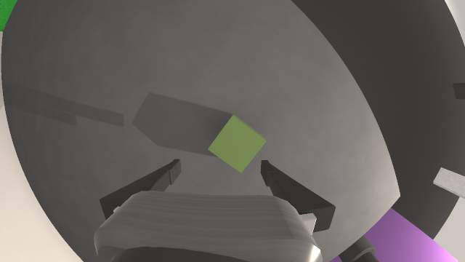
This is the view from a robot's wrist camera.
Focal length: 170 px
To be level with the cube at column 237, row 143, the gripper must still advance 2.8 centimeters.
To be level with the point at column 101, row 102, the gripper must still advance 8.5 centimeters.
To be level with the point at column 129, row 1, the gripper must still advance 8.5 centimeters.
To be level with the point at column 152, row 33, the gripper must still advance 8.2 centimeters.
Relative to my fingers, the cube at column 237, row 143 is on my right.
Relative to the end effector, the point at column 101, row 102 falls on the left.
